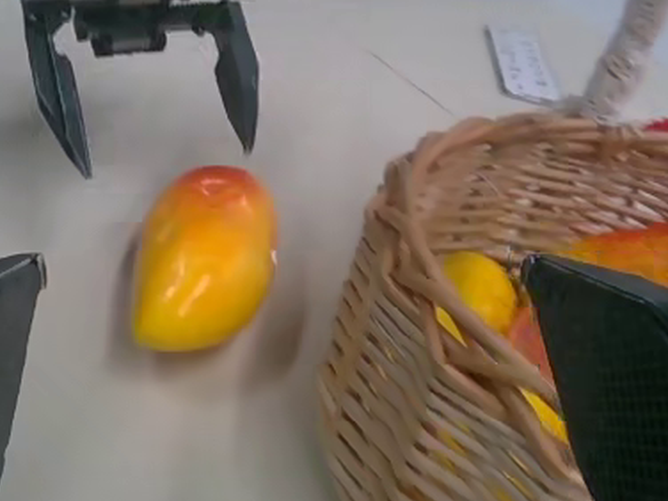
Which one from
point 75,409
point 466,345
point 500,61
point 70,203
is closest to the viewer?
point 466,345

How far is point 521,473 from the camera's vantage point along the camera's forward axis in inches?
6.51

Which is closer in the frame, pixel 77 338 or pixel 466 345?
pixel 466 345

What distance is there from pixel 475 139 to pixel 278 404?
123mm

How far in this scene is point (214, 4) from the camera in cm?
32.0

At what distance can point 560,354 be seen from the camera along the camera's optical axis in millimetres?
98

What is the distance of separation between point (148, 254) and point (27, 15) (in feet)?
0.42

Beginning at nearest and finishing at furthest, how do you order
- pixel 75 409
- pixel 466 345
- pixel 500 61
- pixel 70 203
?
pixel 466 345 → pixel 75 409 → pixel 70 203 → pixel 500 61

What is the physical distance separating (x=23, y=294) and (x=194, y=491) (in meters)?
0.16

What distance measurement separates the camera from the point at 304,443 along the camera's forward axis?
0.25 meters

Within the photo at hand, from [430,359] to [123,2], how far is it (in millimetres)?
215

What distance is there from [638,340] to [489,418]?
9.3 centimetres

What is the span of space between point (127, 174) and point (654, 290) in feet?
1.03

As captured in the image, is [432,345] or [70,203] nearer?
[432,345]

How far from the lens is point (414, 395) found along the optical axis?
18.5 centimetres

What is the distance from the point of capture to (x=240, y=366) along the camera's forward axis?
0.903 feet

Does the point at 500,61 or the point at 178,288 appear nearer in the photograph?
the point at 178,288

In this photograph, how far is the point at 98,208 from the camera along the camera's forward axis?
33.2cm

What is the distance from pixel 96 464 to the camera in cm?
22.7

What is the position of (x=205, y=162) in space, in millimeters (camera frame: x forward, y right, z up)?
(379, -71, 48)

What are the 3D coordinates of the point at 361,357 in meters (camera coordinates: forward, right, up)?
(0.214, 0.008, -0.032)

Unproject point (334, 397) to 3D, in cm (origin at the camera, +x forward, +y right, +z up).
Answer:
(23.5, 0.0, -4.8)

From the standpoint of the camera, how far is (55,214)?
0.32 metres
